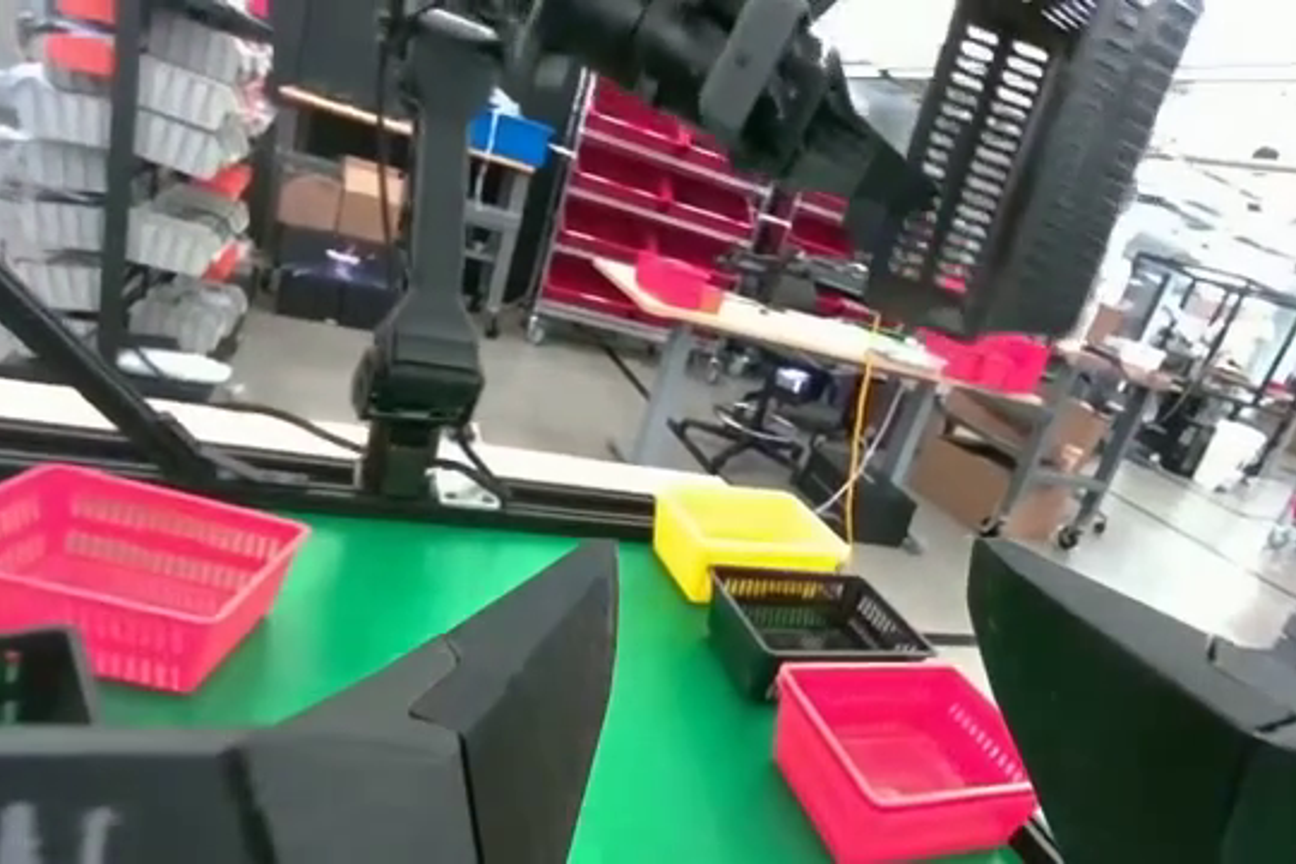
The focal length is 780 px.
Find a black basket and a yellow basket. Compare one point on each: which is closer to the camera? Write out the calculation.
Black basket: at (788, 615), depth ≈ 62.8 cm
Yellow basket: at (733, 517), depth ≈ 69.6 cm
Compare the depths: 62.8 < 69.6
Closer to the camera: black basket
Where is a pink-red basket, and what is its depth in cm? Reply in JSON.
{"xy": [109, 555], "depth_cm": 45.2}
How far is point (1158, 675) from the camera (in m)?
0.067
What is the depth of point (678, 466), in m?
3.167
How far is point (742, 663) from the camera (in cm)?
53.2
